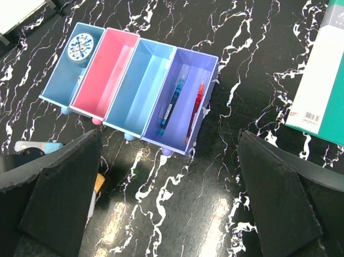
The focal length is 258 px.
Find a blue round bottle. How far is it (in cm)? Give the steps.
Position in the image: (80, 46)
Opposite edges: (74, 62), (88, 33)
Apparent size = sqrt((88 - 74)^2 + (62 - 33)^2) = 32 px
Real size: about 6.2 cm
Depth = focal length * real size / apparent size = 258 * 6.2 / 32 = 50.0 cm
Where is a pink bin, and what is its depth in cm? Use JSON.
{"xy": [106, 71], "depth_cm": 51.9}
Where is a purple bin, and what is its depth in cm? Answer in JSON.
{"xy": [189, 64], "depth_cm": 48.9}
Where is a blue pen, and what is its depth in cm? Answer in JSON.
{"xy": [173, 103], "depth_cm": 48.0}
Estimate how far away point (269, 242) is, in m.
0.102
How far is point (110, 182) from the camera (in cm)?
48.4
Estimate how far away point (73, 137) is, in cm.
52.8
